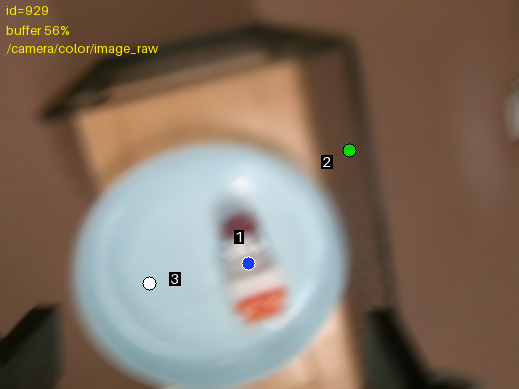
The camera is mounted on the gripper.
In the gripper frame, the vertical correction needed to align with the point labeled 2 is 4.4cm up.
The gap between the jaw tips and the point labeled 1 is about 20.5cm.
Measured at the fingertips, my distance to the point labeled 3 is 21.5cm.
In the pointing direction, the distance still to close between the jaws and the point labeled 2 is 14.8cm.
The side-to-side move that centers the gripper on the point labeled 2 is 7.1cm to the right.
